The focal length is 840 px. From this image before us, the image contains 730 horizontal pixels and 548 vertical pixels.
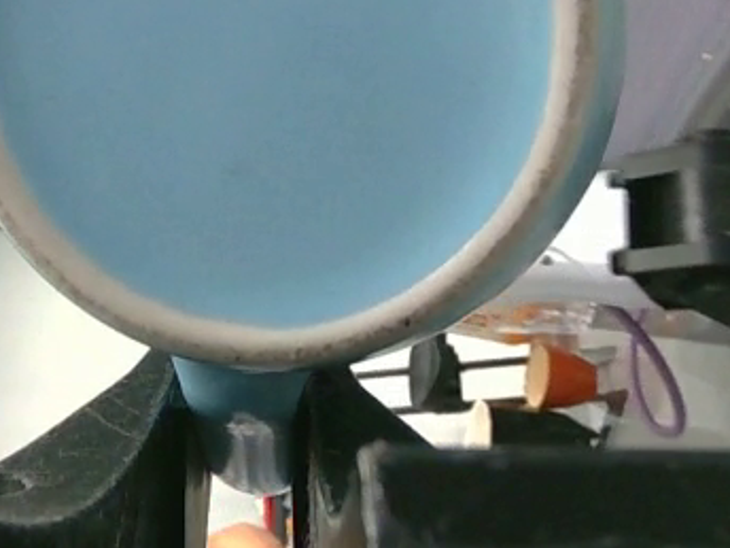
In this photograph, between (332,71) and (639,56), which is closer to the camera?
(332,71)

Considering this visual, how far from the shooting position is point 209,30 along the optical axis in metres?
0.068

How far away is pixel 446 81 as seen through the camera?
0.070 m

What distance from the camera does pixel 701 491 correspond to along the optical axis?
1.35 inches

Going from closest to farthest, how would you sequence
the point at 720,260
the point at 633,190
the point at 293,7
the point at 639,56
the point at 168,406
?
the point at 293,7
the point at 168,406
the point at 720,260
the point at 633,190
the point at 639,56

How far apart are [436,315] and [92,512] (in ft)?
0.106

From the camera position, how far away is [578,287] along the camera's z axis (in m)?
0.452

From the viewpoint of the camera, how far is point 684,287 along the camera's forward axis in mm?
420

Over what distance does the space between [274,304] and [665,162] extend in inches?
15.19

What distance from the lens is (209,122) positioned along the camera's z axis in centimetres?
7.0

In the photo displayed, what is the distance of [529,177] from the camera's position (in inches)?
2.82

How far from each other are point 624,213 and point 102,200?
0.389m

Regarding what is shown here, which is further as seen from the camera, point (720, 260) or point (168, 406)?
point (720, 260)

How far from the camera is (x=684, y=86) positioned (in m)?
0.730

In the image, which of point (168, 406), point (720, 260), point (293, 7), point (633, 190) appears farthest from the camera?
point (633, 190)

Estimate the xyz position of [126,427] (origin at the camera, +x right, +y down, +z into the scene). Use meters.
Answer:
(-0.027, 0.017, 0.092)

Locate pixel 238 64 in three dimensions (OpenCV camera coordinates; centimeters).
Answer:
(-1.1, -1.8, 6.9)

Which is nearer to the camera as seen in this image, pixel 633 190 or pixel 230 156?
pixel 230 156

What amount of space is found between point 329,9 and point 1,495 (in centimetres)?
4.6

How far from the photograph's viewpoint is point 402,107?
0.070 meters

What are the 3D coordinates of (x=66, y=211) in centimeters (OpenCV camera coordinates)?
(-2.6, -0.6, 7.1)
